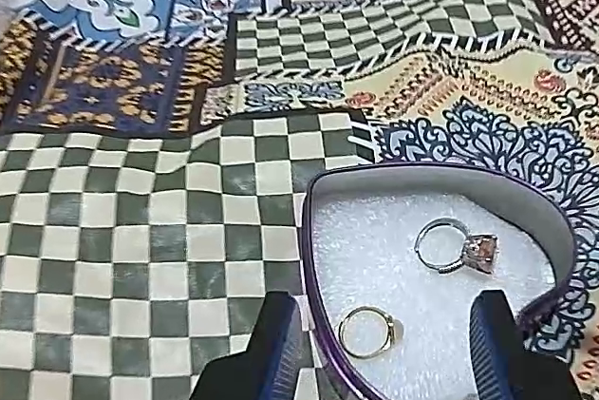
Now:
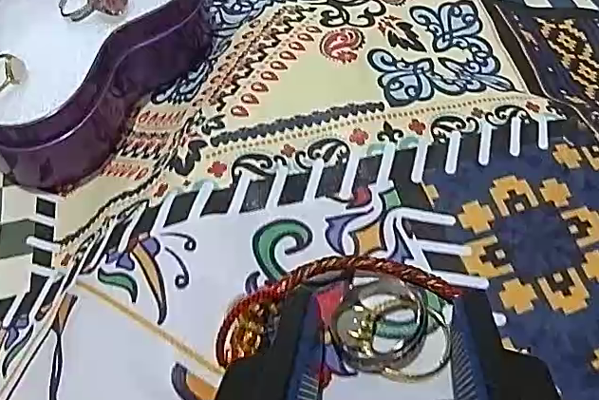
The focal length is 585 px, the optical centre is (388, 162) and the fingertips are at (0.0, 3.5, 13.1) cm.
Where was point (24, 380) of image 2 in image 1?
out of view
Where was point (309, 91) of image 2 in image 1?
out of view
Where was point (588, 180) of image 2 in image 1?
out of view
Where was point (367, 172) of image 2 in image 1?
out of view
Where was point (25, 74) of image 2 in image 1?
[403, 336]
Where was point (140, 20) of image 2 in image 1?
[541, 302]
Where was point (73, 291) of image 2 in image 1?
out of view
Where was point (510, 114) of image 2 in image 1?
out of view
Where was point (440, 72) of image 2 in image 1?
out of view
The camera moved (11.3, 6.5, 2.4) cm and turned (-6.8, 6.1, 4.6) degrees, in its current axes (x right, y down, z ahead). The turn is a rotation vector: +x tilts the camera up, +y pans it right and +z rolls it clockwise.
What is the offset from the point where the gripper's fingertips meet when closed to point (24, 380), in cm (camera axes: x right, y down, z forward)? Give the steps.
In image 1: out of view, so can't triangulate
Estimated depth ~ 12.1 cm
Right of the camera ~ -9.3 cm
Down from the camera ~ 5.6 cm
From the fingertips = (right, down, depth) - fingertips = (-9.3, 5.6, 12.1) - (0.0, 3.5, 13.1) = (-9.3, 2.1, -1.0) cm
Between the fingers? no
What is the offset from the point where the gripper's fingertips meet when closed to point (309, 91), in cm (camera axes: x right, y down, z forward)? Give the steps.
In image 1: out of view, so can't triangulate
Estimated depth ~ 16.7 cm
Right of the camera = (x - centre x) * depth / focal length = (309 - 388) * 16.7 / 585 = -2.3 cm
Down from the camera = (y - centre y) * depth / focal length = (91 - 162) * 16.7 / 585 = -2.0 cm
From the fingertips = (right, down, depth) - fingertips = (-2.3, -2.0, 16.7) - (0.0, 3.5, 13.1) = (-2.3, -5.5, 3.6) cm
Between the fingers? no
